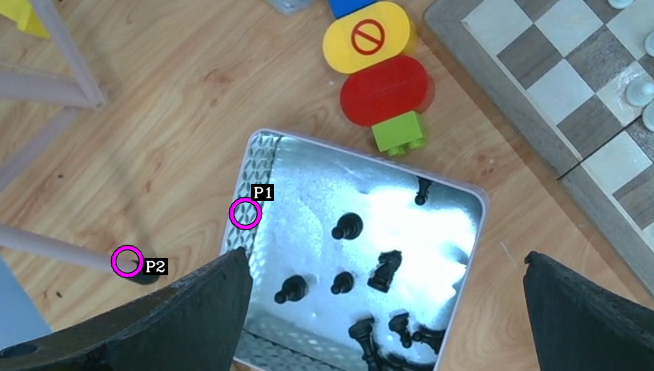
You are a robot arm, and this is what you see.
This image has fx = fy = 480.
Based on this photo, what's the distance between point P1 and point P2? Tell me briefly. It's about 4.4 in.
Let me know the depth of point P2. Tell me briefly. Close to 16.2 in.
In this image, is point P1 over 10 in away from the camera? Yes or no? Yes
